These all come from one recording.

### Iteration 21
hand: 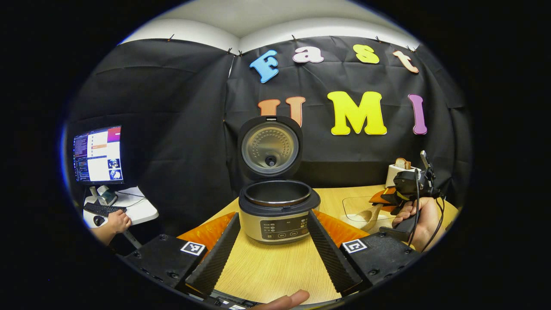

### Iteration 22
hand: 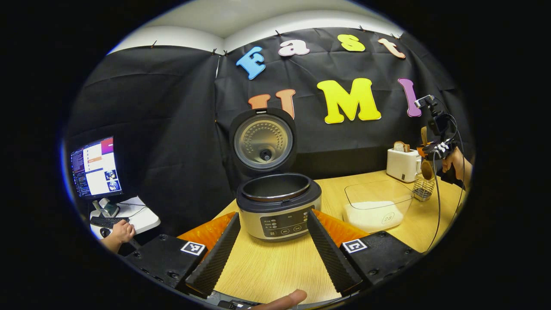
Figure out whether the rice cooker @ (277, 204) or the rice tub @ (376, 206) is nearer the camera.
the rice cooker
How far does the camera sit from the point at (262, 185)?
approx. 397 millimeters
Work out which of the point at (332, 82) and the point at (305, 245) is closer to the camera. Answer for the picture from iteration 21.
the point at (305, 245)
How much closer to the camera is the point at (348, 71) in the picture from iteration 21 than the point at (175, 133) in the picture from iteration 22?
116 millimeters
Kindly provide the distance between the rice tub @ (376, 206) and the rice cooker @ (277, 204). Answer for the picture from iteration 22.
approx. 321 millimeters
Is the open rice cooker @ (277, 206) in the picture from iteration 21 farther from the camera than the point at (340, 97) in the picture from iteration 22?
no
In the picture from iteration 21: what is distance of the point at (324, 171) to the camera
approx. 722 millimeters
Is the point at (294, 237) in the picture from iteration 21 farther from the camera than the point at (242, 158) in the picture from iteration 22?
no
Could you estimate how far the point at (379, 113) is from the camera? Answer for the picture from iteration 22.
approx. 534 millimeters
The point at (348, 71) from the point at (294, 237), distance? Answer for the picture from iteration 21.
approx. 949 millimeters
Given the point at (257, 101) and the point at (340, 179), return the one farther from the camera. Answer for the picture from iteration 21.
the point at (257, 101)
